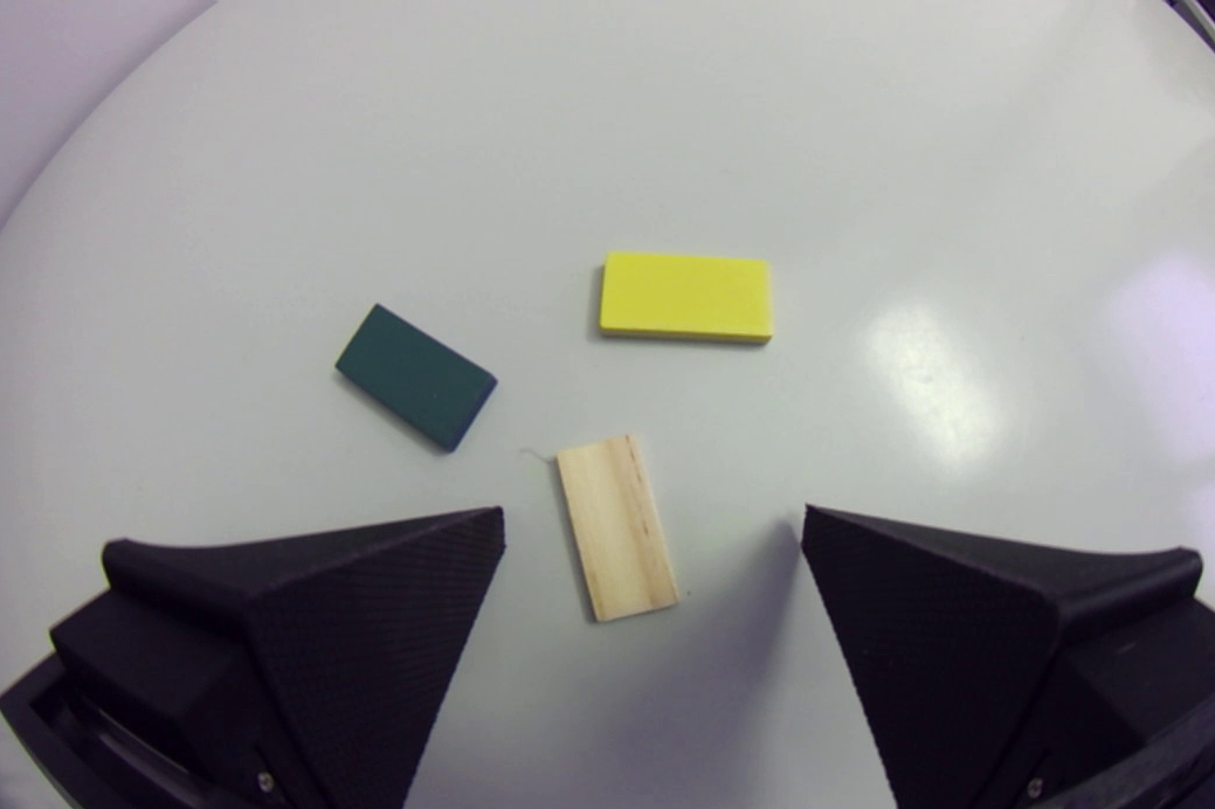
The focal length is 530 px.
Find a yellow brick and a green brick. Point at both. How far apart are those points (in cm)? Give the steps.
Yellow brick: pixel (680, 296), depth ≈ 12.9 cm
Green brick: pixel (399, 364), depth ≈ 12.4 cm
Difference across the image ≈ 7.2 cm
Depth difference = 12.9 - 12.4 = 0.5 cm
Straight-line distance = √(difference across the image² + depth difference²) = √(7.2² + 0.5²) = 7.2 cm
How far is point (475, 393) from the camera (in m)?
0.123
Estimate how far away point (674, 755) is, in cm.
10.2
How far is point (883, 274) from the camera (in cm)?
13.8
